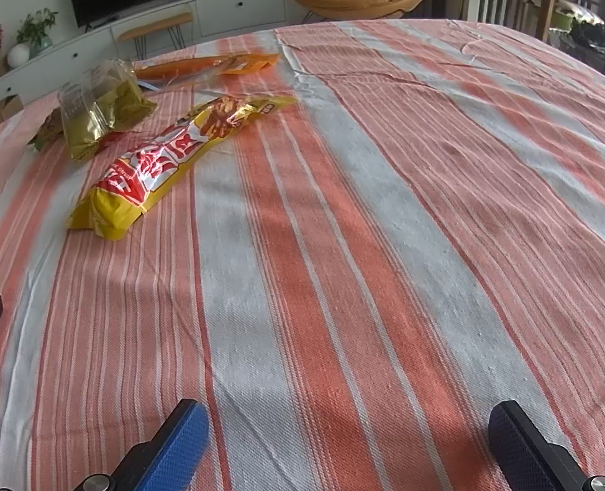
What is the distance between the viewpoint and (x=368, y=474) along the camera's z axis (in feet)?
0.31

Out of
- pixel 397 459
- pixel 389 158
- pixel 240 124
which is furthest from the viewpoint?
pixel 240 124

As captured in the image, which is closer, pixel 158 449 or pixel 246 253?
pixel 158 449

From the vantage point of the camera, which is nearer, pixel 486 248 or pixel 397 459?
pixel 397 459

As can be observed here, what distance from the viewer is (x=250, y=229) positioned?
177mm

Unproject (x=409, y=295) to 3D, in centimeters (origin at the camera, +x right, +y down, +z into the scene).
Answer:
(4.1, 1.9, 14.1)

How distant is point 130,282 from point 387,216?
122 mm

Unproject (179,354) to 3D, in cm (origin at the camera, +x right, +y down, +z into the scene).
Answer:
(-4.7, 3.9, 13.3)

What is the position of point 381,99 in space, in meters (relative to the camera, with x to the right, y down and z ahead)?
(0.057, -0.113, 0.272)

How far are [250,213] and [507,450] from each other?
15.0 centimetres

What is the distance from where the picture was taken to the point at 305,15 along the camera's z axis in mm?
2438

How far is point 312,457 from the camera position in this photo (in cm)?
10.1

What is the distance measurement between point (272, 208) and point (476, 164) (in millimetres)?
119

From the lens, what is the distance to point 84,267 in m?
0.17

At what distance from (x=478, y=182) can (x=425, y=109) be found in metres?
0.09

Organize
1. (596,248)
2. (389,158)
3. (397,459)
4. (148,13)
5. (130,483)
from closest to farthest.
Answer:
(130,483)
(397,459)
(596,248)
(389,158)
(148,13)

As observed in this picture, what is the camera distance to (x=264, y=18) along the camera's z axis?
7.832 feet

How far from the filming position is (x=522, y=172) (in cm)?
19.6

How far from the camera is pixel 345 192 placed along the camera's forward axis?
19.1 cm

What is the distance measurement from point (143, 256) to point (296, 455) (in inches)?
4.65

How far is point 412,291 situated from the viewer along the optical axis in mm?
142

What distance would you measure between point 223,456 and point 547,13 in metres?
2.03

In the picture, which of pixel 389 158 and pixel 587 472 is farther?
pixel 389 158
